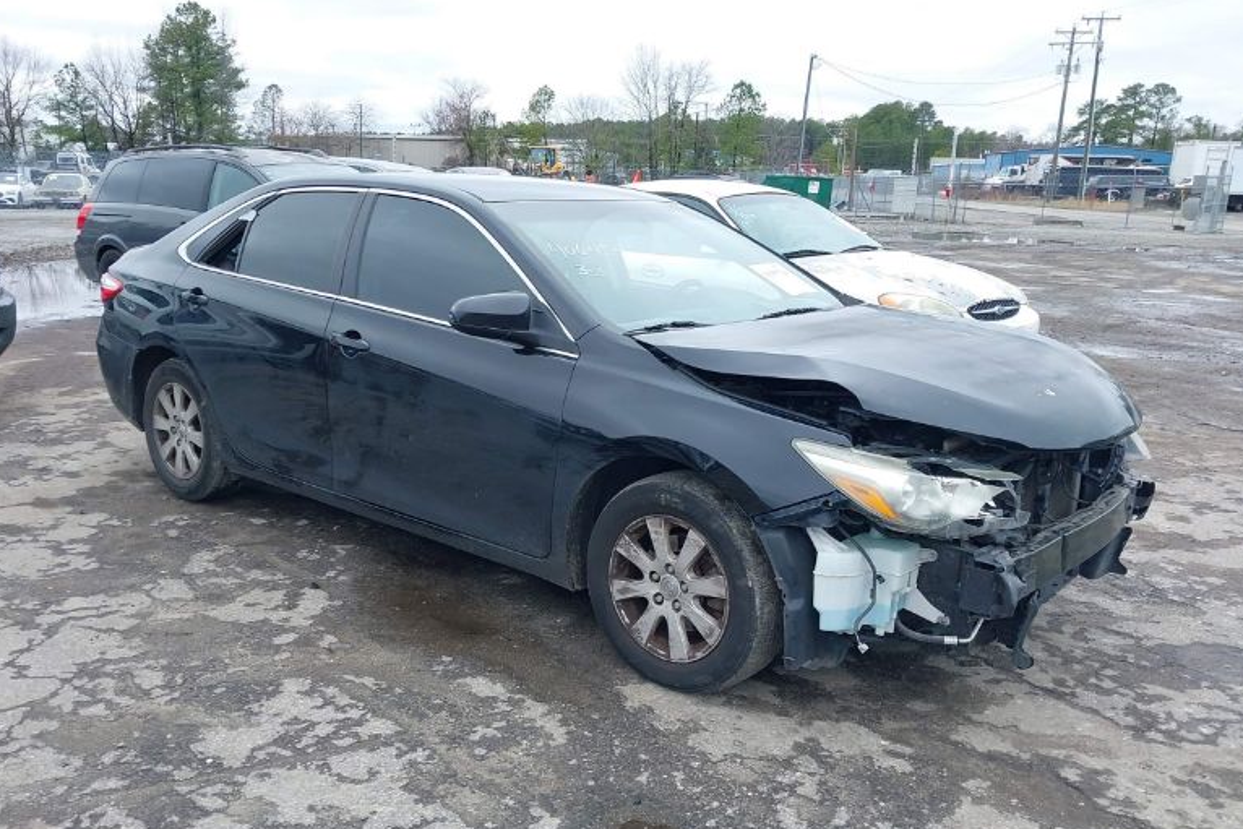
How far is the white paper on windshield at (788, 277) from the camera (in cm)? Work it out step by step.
Edge pixels: (749, 266), (819, 290)
Physical size: about 33.8 cm
Apparent size = sqrt((819 - 749)^2 + (290 - 266)^2) = 74 px
Focal length: about 1110 px
Distance from the camera = focal length * physical size / apparent size = 1110 * 33.8 / 74 = 507.0 cm
